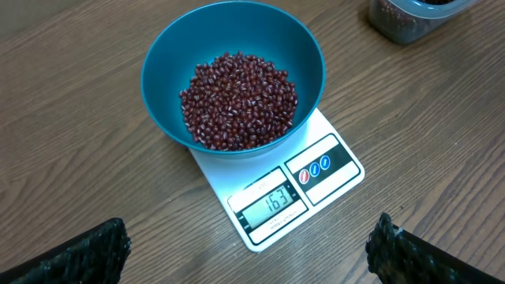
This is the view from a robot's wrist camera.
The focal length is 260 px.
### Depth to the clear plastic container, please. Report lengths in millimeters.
roughly 321 mm

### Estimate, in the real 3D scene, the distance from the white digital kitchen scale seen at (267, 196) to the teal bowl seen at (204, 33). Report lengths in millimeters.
roughly 190 mm

